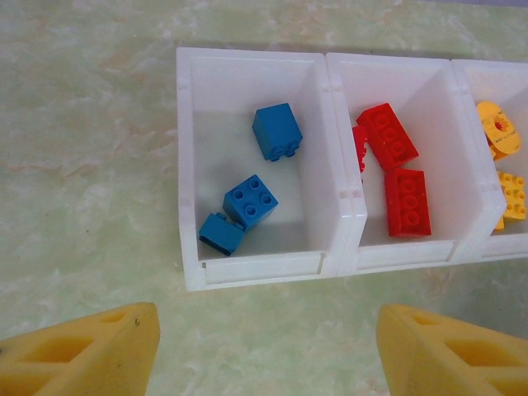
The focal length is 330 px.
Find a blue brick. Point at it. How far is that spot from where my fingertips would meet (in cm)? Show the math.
Where the fingertips would meet: pixel (267, 299), depth ≈ 9.5 cm
Blue brick: pixel (223, 235), depth ≈ 25.6 cm
Ahead = object depth − fingertip depth = 25.6 − 9.5 = 16.1 cm
Right of the fingertips ≈ -3.3 cm
Down from the fingertips ≈ 0.0 cm
Total distance = √(ahead² + right² + down²) = √(16.1² + (-3.3)² + 0.0²) = 16.4 cm
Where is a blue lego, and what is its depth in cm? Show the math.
Pixel: (275, 128)
Edge pixels: (267, 107), (286, 156)
Size in the image = √((286 − 267)² + (156 − 107)²) = 53 px
Actual size ≈ 4.9 cm
Depth = focal length × actual size / size in the image = 330 × 4.9 / 53 = 30.5 cm
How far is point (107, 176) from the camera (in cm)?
28.7
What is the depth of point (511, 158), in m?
0.354
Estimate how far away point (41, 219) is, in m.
0.267
